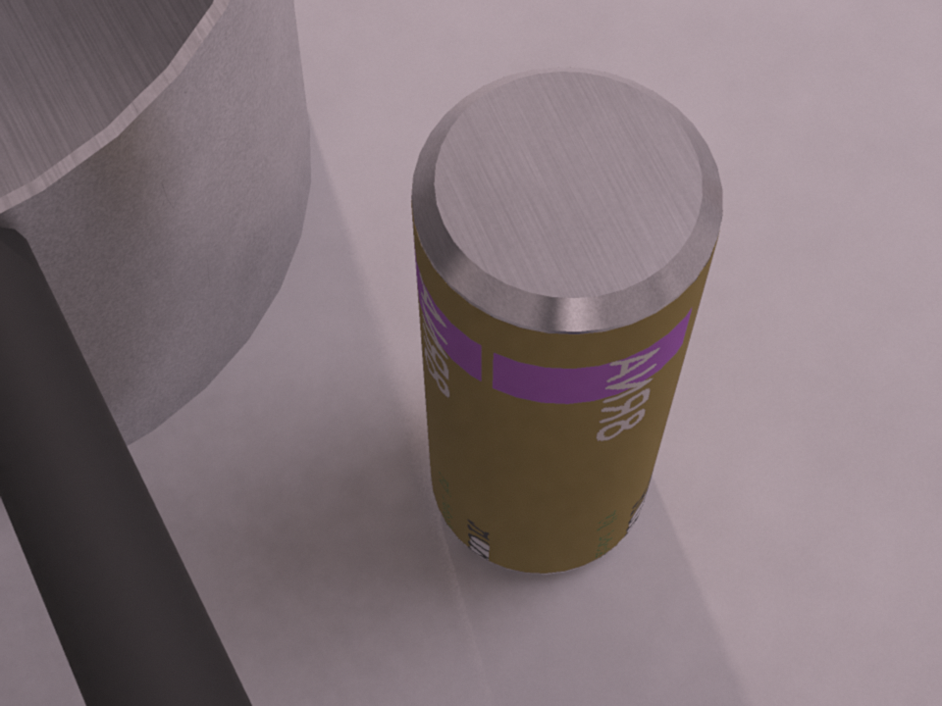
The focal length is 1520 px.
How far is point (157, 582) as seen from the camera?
9.04 inches

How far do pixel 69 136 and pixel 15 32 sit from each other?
41 mm

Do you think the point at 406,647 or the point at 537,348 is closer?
the point at 537,348

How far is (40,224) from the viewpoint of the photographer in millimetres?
284

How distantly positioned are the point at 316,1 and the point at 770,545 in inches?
8.01

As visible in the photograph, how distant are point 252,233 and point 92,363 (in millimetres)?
51

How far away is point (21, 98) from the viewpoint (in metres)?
0.421

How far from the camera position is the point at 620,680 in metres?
0.352

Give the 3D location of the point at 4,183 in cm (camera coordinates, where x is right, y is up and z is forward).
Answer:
(-12.6, 4.6, 40.8)

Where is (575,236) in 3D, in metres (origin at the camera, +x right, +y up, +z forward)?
(0.017, 0.019, 0.250)

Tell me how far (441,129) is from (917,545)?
0.176 metres

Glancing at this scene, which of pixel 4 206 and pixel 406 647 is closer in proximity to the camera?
pixel 4 206

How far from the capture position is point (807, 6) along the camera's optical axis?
1.441 ft

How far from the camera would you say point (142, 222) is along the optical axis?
1.013 feet

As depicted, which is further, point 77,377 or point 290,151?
point 290,151

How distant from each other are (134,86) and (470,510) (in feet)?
0.548

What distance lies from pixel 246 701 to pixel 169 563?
1.01 inches

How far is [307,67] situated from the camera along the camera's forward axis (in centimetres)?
43.0

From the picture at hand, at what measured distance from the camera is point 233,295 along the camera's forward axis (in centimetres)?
36.7

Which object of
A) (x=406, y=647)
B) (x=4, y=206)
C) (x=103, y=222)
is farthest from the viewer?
(x=406, y=647)

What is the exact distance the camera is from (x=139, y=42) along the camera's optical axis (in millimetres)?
429

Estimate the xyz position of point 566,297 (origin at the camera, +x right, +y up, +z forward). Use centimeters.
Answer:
(1.5, 0.9, 24.5)

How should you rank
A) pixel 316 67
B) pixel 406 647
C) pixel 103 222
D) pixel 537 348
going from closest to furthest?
pixel 537 348
pixel 103 222
pixel 406 647
pixel 316 67
